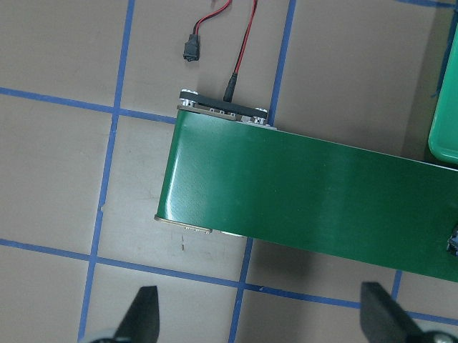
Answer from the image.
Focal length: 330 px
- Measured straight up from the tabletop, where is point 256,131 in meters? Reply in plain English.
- Measured up from the tabletop, point 256,131 is at 0.07 meters.
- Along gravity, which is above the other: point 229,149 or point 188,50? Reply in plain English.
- The one that's higher is point 229,149.
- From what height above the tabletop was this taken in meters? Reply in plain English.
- The lens's height over the tabletop is 0.51 meters.
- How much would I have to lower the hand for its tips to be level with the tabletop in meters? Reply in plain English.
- The tool tip's height over the tabletop is 0.36 meters.
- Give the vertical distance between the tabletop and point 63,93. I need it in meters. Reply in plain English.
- Relative to the tabletop, the height of point 63,93 is 0.00 meters.
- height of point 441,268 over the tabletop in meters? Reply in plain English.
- Relative to the tabletop, the height of point 441,268 is 0.07 meters.
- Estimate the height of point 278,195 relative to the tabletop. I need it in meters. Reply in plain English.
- Point 278,195 is 0.07 meters above the tabletop.
